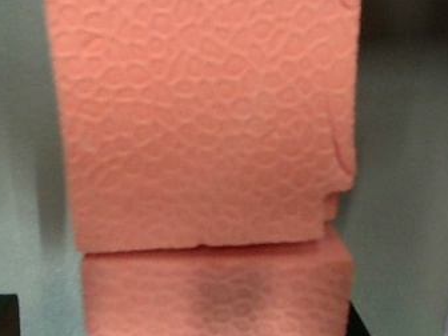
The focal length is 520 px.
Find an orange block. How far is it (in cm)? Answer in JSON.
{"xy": [206, 62], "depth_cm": 9.8}
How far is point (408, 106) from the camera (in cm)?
16.5
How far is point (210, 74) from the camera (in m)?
0.099
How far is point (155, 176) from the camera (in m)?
0.103
